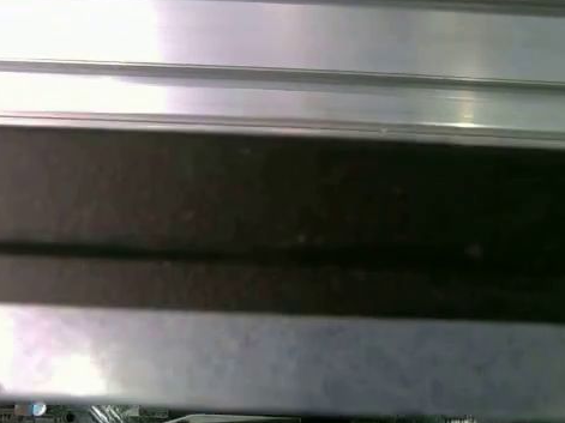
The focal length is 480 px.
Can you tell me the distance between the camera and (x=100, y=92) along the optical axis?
216 millimetres

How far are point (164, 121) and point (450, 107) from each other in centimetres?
12.6

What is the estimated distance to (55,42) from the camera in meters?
0.22

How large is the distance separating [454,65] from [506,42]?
0.086ft

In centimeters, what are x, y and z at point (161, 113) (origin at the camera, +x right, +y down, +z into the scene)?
(-5.3, -4.3, 21.4)

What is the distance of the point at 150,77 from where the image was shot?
21.7 cm

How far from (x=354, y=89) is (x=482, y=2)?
0.07 metres

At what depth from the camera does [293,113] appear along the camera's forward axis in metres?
0.21

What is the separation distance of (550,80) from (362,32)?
87mm

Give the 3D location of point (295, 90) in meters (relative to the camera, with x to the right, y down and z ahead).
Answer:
(0.006, -0.053, 0.215)

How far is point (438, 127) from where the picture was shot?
21.1 centimetres

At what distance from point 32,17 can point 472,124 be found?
20.0cm

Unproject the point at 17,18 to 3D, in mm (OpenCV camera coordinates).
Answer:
(-117, -85, 220)

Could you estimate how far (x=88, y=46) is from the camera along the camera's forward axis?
218 mm

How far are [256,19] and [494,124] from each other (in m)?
0.12

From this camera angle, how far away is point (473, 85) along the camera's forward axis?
0.21 m

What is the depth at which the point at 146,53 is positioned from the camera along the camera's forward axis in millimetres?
218

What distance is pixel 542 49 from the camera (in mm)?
214
